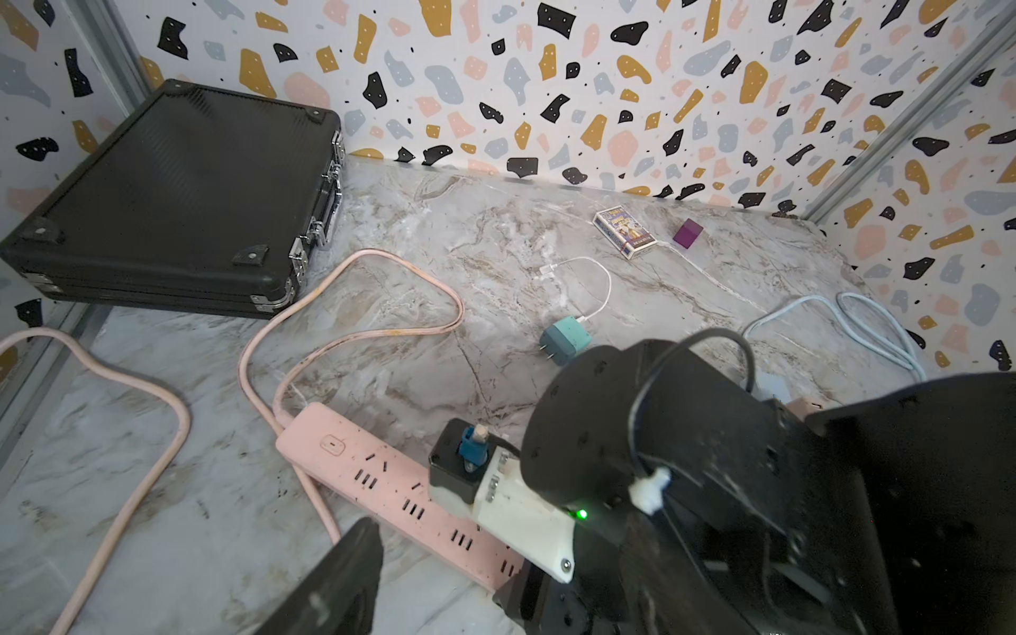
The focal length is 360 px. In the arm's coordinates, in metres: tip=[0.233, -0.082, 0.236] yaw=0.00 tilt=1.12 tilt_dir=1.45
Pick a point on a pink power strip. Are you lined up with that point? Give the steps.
Pink power strip: pixel (347, 459)
Where the gripper would land if lowered straight down: (432, 585)
Gap right in the picture ≈ -0.074 m
Gap up in the picture ≈ 0.070 m
Picture right, in the arm's axes = (cos(yaw), sin(yaw)) = (cos(0.00), sin(0.00)) = (1.000, 0.000)
Picture up, in the arm's axes = (-sin(yaw), cos(yaw)) = (0.000, 1.000)
Move = gap right · picture right + gap up · picture up = -0.074 · (1.000, 0.000) + 0.070 · (0.000, 1.000) = (-0.074, 0.070) m
New position = tip + move = (0.233, -0.082) + (-0.074, 0.070) = (0.159, -0.012) m
Distance to move = √((-0.074)² + 0.070²) = 0.102 m
Lined up (within 0.02 m)? 0.102 ≥ 0.02, so no
